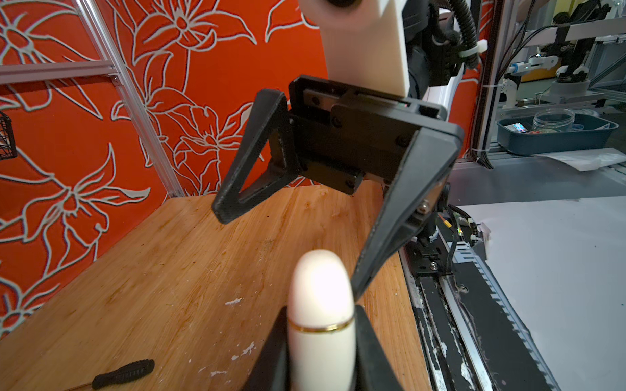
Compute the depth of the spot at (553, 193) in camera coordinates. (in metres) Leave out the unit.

0.480

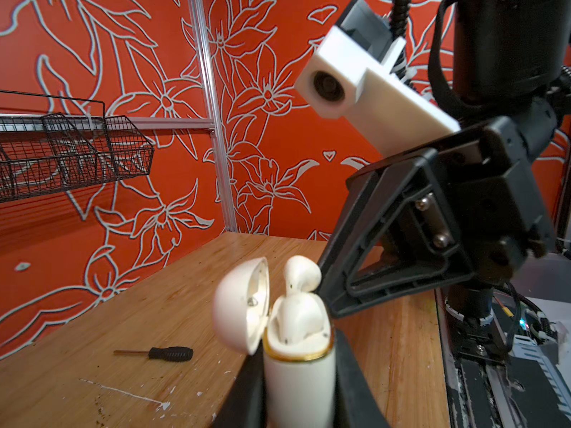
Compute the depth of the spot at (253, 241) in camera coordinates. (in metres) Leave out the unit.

0.844

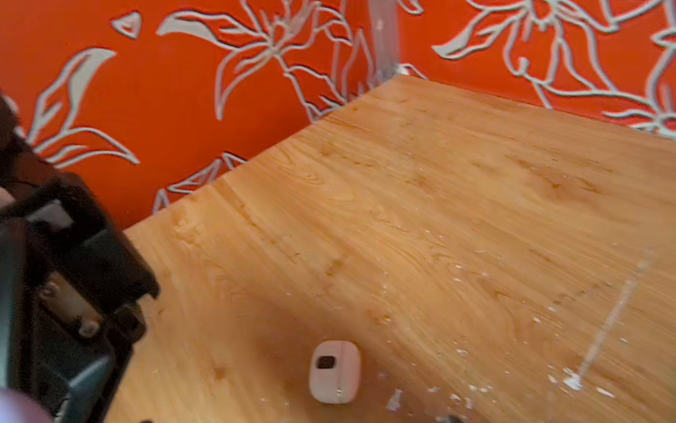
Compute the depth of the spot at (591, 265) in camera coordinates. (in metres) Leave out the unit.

0.425

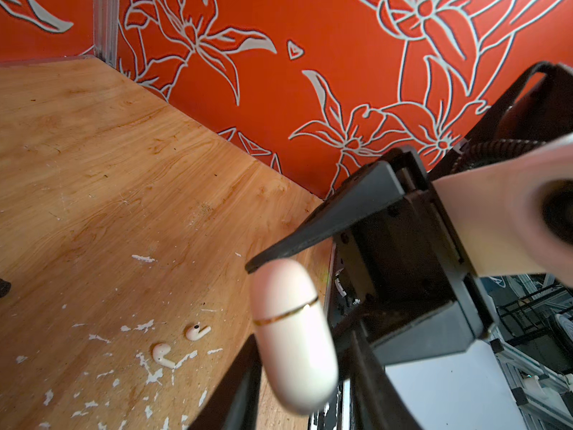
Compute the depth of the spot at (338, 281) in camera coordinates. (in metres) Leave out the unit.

0.486

